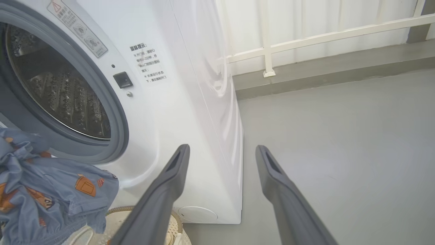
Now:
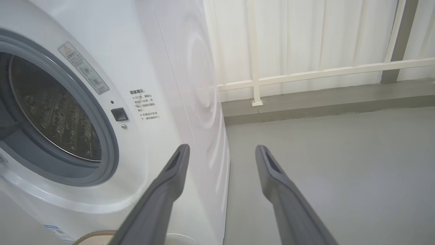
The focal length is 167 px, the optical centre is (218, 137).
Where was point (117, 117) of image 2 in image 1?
[121, 84]
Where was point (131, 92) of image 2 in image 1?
[131, 48]
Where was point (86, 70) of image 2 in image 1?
[80, 29]
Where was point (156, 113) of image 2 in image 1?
[162, 72]
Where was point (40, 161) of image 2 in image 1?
[52, 142]
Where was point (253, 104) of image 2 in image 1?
[264, 75]
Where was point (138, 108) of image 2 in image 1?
[141, 68]
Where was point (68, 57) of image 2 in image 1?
[59, 16]
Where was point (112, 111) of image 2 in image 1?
[115, 76]
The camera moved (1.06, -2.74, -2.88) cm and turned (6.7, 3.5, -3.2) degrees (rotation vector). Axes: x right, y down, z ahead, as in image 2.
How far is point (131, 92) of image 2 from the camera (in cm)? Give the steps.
Match in image 1: (131, 48)
Lens distortion: small
Without the rotation = (131, 48) rotated by (-6.7, -3.5, 3.2) degrees = (127, 65)
Shift in y = 65 - 92 = -27 px
Pixels from centre = 65 - 137 = -72 px
Depth = (focal length * move down - pixels from centre * move ahead) / shift = (167 * (-2.74) - (-72) * (-2.88)) / (-27) = (-457.58 - 207.36) / (-27) = -664.94 / (-27) = 24.6 cm
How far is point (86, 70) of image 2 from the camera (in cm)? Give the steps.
Match in image 1: (80, 29)
Lens distortion: too large to triangulate
Depth ≈ 25.0 cm
